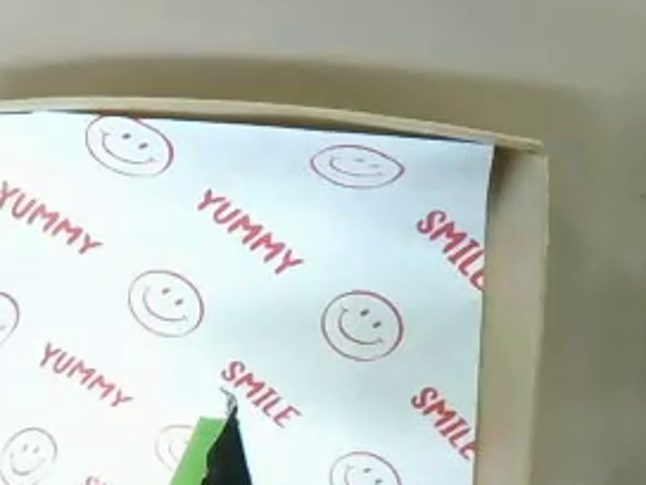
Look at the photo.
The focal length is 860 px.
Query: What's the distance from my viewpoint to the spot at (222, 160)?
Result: It's 6.5 in away.
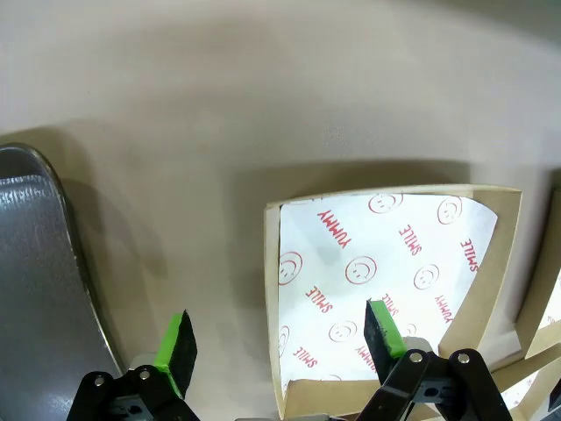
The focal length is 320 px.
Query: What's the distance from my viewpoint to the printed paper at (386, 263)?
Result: It's 6.7 in away.
